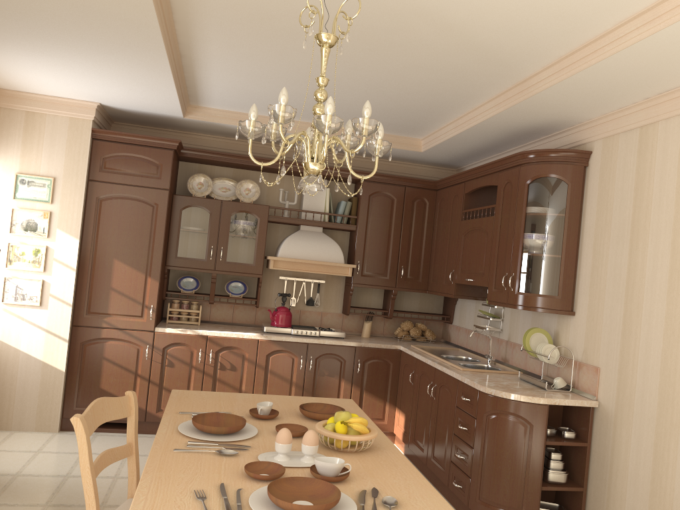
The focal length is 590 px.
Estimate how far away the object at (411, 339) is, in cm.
544.4
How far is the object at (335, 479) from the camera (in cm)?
185.8
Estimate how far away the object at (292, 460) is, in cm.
199.3
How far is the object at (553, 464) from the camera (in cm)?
344.9
